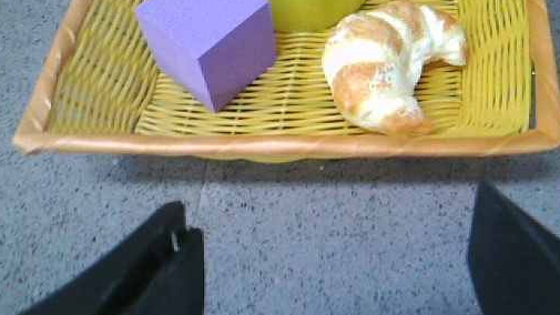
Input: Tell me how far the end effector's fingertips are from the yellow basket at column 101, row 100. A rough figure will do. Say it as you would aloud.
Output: two hundred fifty-six millimetres
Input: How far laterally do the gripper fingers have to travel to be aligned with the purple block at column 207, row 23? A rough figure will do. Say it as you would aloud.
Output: left: seventy-two millimetres
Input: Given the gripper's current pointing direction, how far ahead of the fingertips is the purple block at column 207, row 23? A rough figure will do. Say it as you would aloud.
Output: two hundred seventeen millimetres
